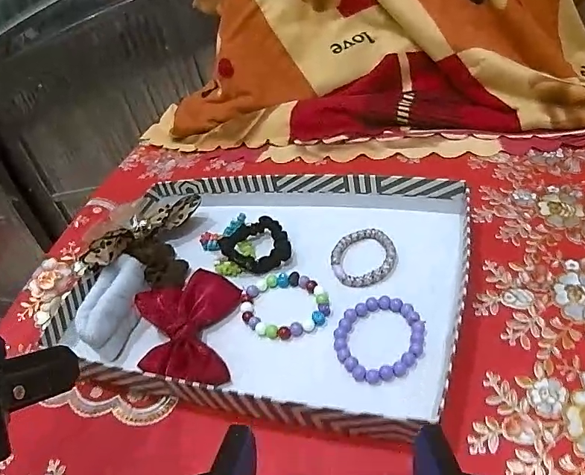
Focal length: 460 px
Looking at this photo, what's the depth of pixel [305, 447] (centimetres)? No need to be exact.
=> 26
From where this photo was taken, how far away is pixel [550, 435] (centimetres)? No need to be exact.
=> 23
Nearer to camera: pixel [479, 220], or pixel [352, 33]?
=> pixel [479, 220]
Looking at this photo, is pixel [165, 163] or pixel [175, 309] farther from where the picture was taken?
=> pixel [165, 163]
